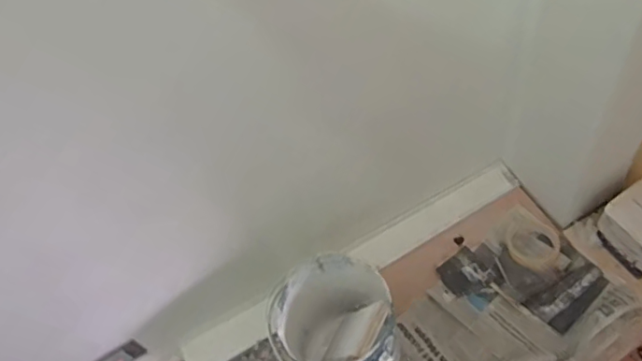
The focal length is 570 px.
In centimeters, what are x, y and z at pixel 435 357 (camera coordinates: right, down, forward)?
(20.0, 30.1, 96.8)

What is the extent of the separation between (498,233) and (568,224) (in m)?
0.14

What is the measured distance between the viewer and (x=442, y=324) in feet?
3.30

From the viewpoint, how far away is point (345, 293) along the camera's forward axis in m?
0.92

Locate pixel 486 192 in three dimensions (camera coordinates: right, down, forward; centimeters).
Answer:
(34.3, 2.4, 113.5)

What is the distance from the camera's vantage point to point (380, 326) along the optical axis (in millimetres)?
818

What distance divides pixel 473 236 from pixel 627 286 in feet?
0.95

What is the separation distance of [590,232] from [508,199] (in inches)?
6.89

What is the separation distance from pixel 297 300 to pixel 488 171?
46.9 centimetres

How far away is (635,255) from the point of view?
0.95 metres

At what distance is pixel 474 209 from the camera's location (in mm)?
1147

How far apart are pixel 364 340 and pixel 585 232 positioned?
0.50 meters

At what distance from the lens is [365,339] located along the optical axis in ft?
2.68

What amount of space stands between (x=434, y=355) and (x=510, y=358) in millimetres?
128

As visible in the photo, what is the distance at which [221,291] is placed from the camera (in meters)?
1.05

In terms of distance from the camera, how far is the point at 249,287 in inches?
42.25

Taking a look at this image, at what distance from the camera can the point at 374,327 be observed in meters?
0.82

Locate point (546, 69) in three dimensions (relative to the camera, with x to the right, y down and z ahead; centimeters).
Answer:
(35.4, -17.2, 84.7)
